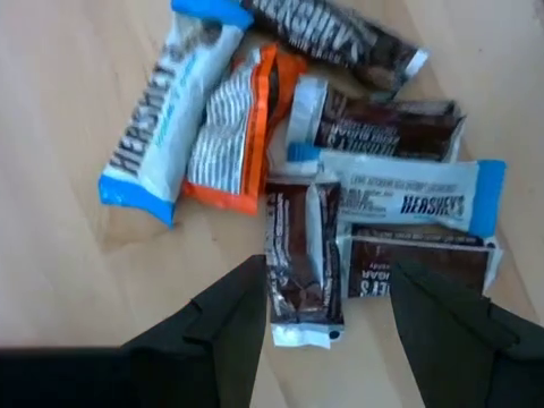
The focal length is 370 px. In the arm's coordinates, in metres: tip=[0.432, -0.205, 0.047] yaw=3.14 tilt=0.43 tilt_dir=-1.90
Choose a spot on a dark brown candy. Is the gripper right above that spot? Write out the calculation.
Dark brown candy: pixel (302, 260)
Where the gripper would land: (311, 262)
Error right in the image: about -0.004 m
Error up in the image: about 0.001 m
Image right, in the arm's axes = (cos(yaw), sin(yaw)) = (cos(3.14), sin(3.14)) = (-1.000, 0.002)
Image up, in the arm's axes = (-sin(yaw), cos(yaw)) = (-0.002, -1.000)
Move = error right * image right + error up * image up = -0.004 * (-1.000, 0.002) + 0.001 * (-0.002, -1.000) = (0.004, -0.001) m
New position = tip + move = (0.432, -0.205) + (0.004, -0.001) = (0.436, -0.206) m
Distance to move = sqrt(0.004^2 + (-0.001)^2) = 0.004 m
Lined up (within 0.02 m)? 0.004 < 0.02, so yes
